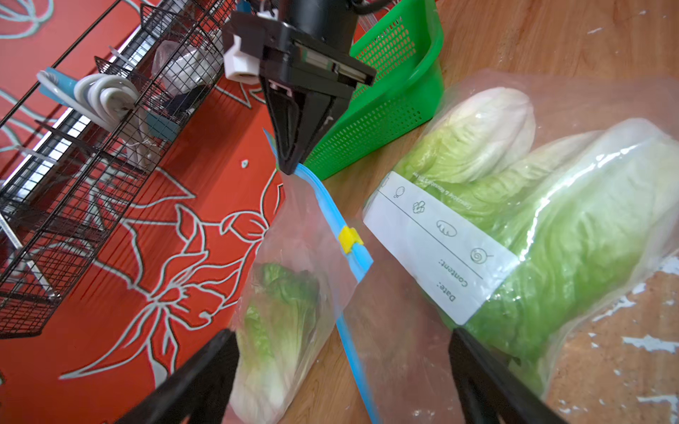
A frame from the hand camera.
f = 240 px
<question>Say whether the arm needs to shift left or right to align with the white label located at (436, 243). Return JSON.</question>
<answer>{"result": "right"}</answer>
<question>How far ahead, along the approach direction, is the white label located at (436, 243) from the gripper fingers (mm)? Return JSON.</question>
<answer>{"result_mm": 74}</answer>
